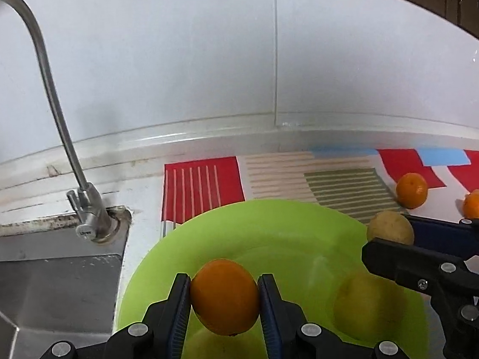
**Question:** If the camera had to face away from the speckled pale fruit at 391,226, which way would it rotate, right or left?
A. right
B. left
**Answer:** B

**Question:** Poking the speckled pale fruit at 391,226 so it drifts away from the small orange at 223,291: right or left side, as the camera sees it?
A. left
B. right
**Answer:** A

